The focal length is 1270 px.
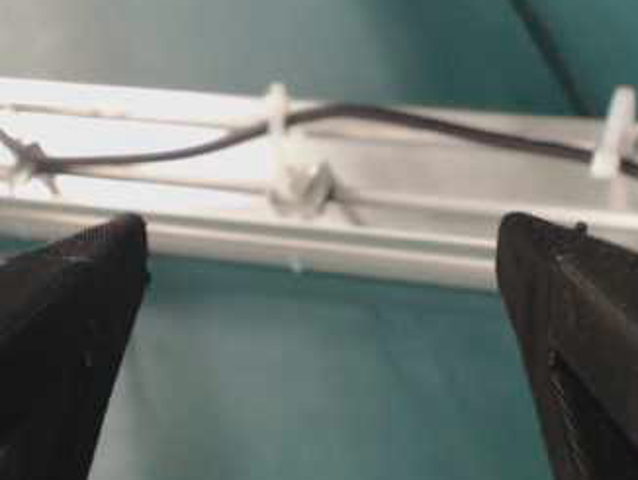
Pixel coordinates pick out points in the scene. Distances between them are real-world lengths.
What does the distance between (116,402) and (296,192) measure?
0.100m

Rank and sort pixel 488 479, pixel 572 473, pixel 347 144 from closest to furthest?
pixel 572 473 < pixel 488 479 < pixel 347 144

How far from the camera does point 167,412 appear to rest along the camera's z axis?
0.454 meters

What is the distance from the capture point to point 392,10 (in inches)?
21.73

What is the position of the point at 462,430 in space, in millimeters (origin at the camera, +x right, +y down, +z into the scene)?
(48, 63, 426)

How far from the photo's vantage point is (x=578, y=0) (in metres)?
0.531

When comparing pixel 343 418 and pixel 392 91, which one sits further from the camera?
pixel 392 91

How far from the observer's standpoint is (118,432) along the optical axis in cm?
45.4

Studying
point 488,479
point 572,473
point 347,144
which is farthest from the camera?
point 347,144

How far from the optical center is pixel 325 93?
1.741 feet

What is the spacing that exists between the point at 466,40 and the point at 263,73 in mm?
88

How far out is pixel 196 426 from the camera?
44.8 centimetres

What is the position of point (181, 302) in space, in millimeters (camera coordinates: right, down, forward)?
(-52, 24, 482)

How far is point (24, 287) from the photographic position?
11.9cm

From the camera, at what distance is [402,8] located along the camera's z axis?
0.551m

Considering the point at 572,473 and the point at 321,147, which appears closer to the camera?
the point at 572,473

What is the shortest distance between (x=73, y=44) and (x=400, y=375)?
0.243 metres

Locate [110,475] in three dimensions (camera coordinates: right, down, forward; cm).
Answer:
(-7.2, 8.1, 44.4)

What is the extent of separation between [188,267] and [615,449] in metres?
0.373

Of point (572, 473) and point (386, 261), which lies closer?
point (572, 473)

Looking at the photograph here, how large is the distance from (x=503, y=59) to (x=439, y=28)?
3.5 cm

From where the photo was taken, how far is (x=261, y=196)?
470 millimetres

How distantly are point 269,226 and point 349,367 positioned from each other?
5.9cm
